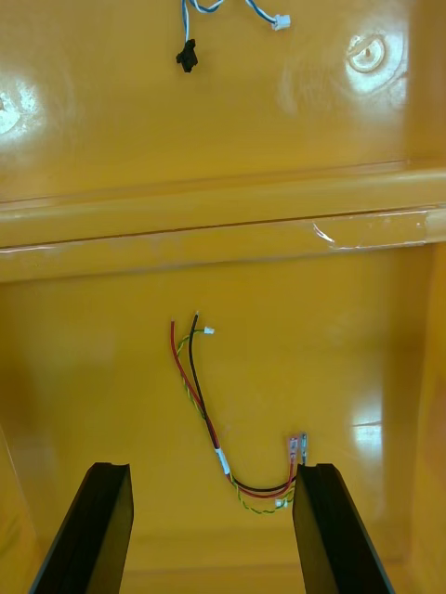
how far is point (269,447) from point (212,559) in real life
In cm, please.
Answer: approximately 12.0 cm
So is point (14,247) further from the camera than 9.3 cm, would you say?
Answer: yep
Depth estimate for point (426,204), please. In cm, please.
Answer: approximately 15.3 cm
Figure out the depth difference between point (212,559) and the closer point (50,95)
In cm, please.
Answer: approximately 10.0 cm
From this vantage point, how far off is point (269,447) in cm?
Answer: approximately 26.6 cm
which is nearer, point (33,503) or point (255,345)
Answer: point (255,345)
